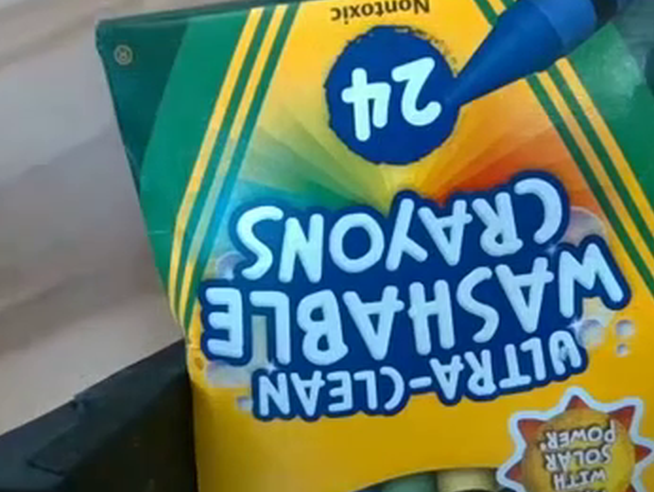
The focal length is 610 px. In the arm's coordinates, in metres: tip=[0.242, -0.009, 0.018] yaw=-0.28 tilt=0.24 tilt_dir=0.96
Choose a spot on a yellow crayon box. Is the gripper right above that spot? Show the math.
Yellow crayon box: at (430, 263)
Going straight down, the gripper lands at: (442, 357)
Error right in the image: about -0.006 m
Error up in the image: about 0.021 m
Image right, in the arm's axes = (cos(yaw), sin(yaw)) = (cos(-0.28), sin(-0.28)) = (0.961, -0.276)
Image up, in the arm's axes = (-sin(yaw), cos(yaw)) = (0.276, 0.961)
Move = error right * image right + error up * image up = -0.006 * (0.961, -0.276) + 0.021 * (0.276, 0.961) = (0.000, 0.022) m
Goal = tip + move = (0.242, -0.009) + (0.000, 0.022) = (0.242, 0.013) m
Distance to move = sqrt(0.000^2 + 0.022^2) = 0.022 m
Lined up (within 0.02 m)? 0.022 >= 0.02, so no
